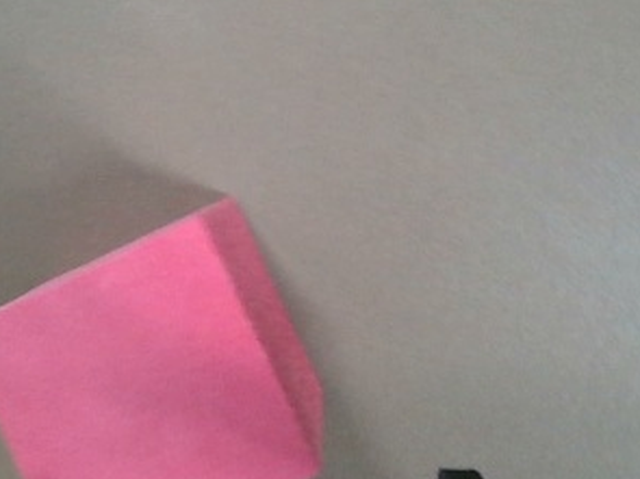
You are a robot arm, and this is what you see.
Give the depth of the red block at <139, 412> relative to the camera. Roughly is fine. It's 0.17 m away.
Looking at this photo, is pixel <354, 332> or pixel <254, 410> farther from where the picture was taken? Pixel <354, 332> lies farther out.
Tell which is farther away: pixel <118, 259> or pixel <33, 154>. Pixel <33, 154> is the farther one.
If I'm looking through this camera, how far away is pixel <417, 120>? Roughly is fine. Its depth is about 0.23 m.
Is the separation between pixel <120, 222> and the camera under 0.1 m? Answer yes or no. no
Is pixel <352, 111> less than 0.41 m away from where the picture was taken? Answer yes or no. yes
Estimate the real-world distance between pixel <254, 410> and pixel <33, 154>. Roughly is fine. About 0.10 m apart.
